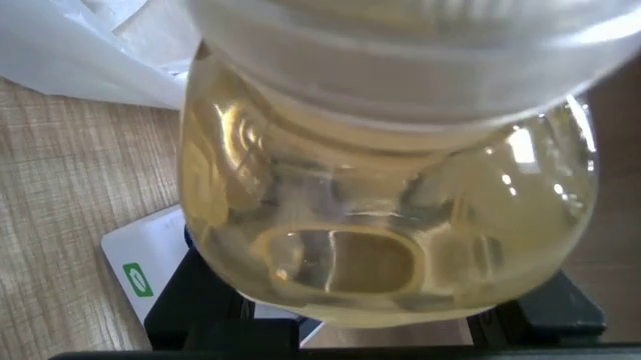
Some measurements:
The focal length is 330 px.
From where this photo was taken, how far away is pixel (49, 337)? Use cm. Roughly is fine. Looking through the camera, pixel (49, 337) is about 14 cm away.
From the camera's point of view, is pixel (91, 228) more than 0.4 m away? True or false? false
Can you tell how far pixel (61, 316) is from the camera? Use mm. Relative to the camera, pixel (61, 316) sits at a depth of 142 mm.
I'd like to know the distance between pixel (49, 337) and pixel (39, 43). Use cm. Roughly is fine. In the real scene, pixel (49, 337) and pixel (39, 43) are separated by 12 cm, point to point.
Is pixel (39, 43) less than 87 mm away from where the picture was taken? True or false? false
